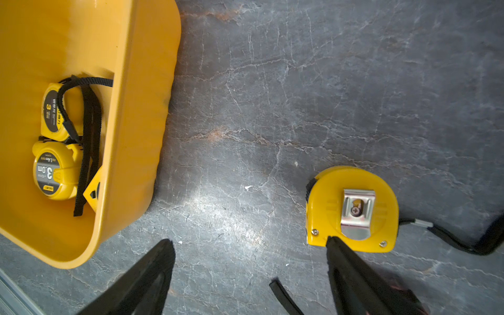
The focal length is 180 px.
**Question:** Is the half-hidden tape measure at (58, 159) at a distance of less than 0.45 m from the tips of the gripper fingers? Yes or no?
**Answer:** Yes.

